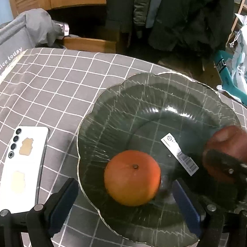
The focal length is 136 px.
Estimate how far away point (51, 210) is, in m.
0.064
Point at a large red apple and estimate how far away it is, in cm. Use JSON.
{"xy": [230, 141], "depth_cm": 11.0}
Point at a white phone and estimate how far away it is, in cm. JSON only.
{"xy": [23, 168], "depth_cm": 16.1}
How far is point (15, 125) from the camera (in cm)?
19.4
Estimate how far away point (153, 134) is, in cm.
21.0
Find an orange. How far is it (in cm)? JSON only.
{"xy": [132, 178], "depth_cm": 12.8}
